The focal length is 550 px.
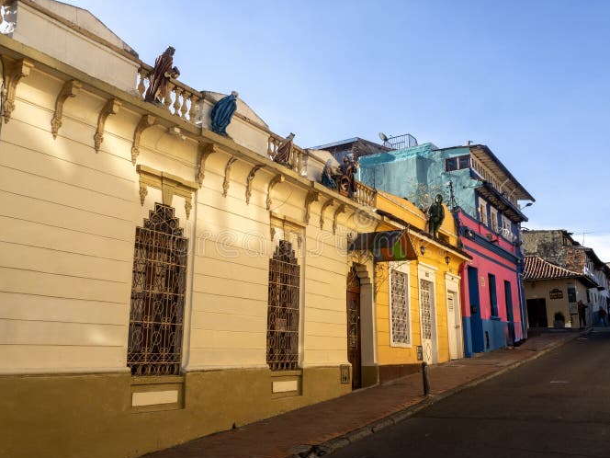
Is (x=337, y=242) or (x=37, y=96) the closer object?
(x=37, y=96)

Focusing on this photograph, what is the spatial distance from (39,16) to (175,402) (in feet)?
19.0

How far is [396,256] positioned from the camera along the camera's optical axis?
44.7 ft

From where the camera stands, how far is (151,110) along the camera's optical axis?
8.13 meters

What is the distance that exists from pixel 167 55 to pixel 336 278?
6.60 m

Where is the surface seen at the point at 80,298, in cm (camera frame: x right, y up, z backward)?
(-296, -91, -728)

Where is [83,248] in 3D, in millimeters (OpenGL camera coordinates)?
(-2972, -265, -7401)

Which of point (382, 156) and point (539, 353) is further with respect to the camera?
point (382, 156)

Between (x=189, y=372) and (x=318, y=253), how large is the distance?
479 cm

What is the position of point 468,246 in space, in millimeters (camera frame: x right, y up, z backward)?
(6592, -688, -22246)

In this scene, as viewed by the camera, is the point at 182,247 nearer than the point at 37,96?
No

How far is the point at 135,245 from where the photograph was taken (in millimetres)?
8309

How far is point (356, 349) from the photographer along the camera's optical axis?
46.5 ft

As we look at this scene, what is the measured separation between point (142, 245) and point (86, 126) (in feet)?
6.27

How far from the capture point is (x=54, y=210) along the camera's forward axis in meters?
7.13

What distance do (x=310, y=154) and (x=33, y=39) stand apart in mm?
6705

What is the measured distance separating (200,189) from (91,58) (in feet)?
8.66

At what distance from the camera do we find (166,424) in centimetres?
816

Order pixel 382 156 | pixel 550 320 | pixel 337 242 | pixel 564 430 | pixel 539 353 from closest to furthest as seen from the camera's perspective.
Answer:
pixel 564 430 < pixel 337 242 < pixel 539 353 < pixel 382 156 < pixel 550 320

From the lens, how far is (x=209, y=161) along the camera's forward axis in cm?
961

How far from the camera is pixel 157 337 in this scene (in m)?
8.47

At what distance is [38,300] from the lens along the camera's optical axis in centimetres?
677

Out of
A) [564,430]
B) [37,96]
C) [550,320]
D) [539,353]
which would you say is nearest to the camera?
[37,96]
